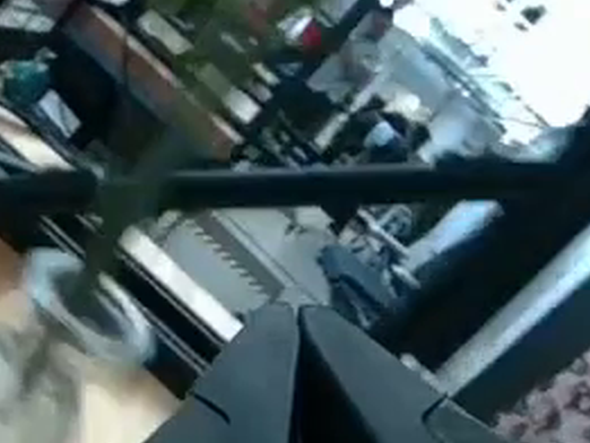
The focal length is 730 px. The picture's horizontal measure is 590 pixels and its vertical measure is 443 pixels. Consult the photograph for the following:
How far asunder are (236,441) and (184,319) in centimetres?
40.3

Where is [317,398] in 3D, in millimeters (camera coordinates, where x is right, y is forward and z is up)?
(2, 87, -21)

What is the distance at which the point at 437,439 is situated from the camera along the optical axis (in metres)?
0.07

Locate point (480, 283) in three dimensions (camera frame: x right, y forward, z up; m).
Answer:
(0.098, 0.400, -0.033)

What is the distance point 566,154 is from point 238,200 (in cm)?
17.3

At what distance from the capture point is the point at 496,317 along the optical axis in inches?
16.01

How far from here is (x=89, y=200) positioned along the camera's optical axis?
0.42m

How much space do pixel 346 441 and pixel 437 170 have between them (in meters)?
0.33

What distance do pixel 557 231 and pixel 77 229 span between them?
0.27m

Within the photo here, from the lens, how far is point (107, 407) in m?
0.36

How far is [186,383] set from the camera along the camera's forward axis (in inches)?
16.86

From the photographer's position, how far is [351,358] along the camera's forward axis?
0.09 meters

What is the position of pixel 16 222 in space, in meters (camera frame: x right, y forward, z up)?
(-0.162, 0.414, -0.001)

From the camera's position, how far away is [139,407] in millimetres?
390

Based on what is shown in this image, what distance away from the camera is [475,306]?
402 mm

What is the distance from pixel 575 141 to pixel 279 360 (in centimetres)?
34.2

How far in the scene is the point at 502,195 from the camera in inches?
15.52
